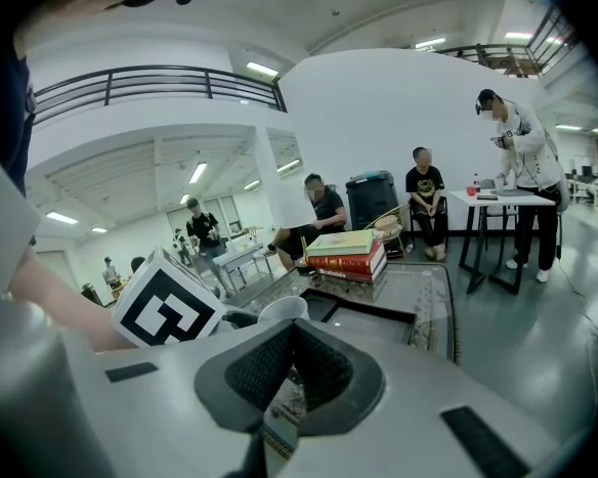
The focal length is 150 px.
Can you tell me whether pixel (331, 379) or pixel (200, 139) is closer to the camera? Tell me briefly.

Pixel (331, 379), by the look of it.

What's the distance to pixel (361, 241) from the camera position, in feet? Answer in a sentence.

Pixel (361, 241) sits about 1.7 ft away.

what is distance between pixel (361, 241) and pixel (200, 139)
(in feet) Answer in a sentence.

The distance is about 10.5 ft.

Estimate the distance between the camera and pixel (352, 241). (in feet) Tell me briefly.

Close to 1.8 ft.

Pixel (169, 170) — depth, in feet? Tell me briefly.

Depth: 8.4 ft.

